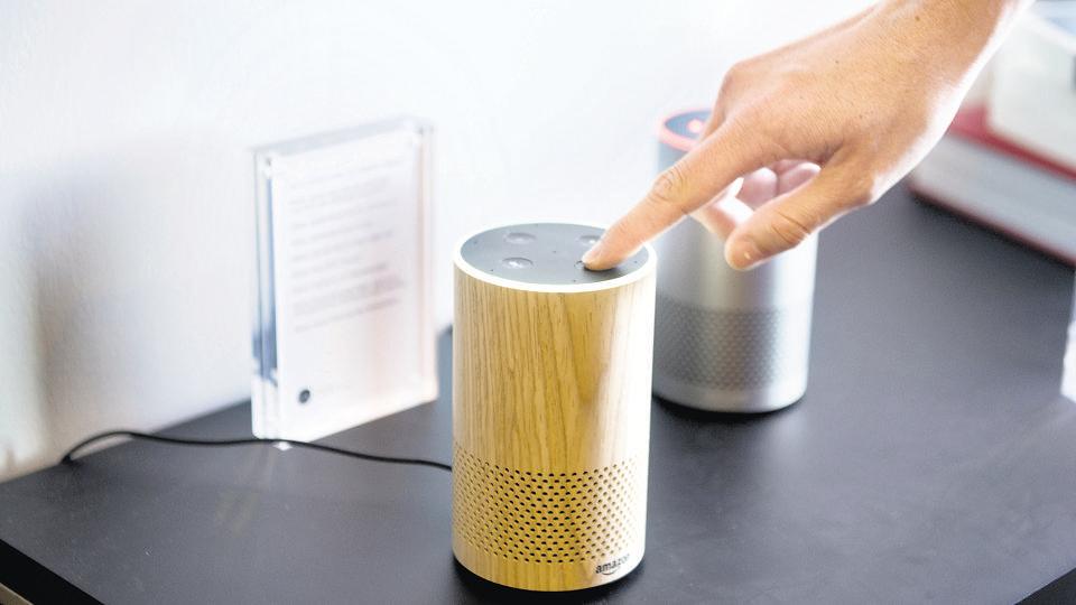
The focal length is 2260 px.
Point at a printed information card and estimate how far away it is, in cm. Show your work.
Pixel: (342, 280)
Edge pixels: (324, 435), (360, 128)
Span in the image = √((360 - 324)² + (435 - 128)²) = 309 px
Physical span ≈ 16.0 cm
Distance = focal length × physical span / span in the image = 2260 × 16.0 / 309 = 117.0 cm
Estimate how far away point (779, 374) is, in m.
1.228
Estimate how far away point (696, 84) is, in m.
1.413
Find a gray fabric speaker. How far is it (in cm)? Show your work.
Pixel: (727, 312)
Edge pixels: (671, 117), (754, 410)
Span in the image = √((754 - 671)² + (410 - 117)²) = 305 px
Physical span ≈ 16.4 cm
Distance = focal length × physical span / span in the image = 2260 × 16.4 / 305 = 121.5 cm
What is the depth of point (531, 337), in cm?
100.7
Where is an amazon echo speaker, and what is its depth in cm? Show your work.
Pixel: (549, 408)
Edge pixels: (549, 223), (549, 589)
Span in the image = 589 - 223 = 366 px
Physical span ≈ 16.7 cm
Distance = focal length × physical span / span in the image = 2260 × 16.7 / 366 = 103.1 cm
